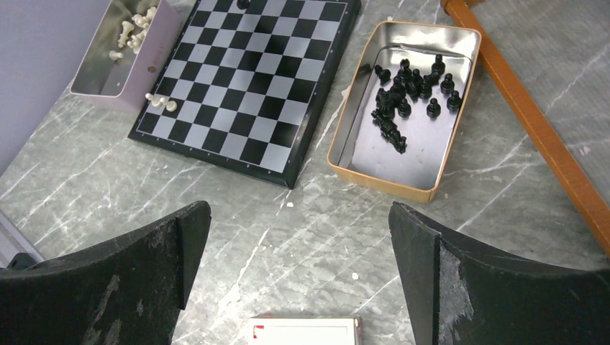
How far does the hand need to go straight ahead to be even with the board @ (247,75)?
I'd say 30.6 centimeters.
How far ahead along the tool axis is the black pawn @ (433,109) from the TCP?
20.4 centimeters in the pointing direction.
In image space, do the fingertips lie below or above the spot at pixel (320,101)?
The fingertips appear below the spot at pixel (320,101) in the camera image.
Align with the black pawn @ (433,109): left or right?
The answer is right.
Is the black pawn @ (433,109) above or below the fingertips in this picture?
In the picture, the black pawn @ (433,109) is above the fingertips.
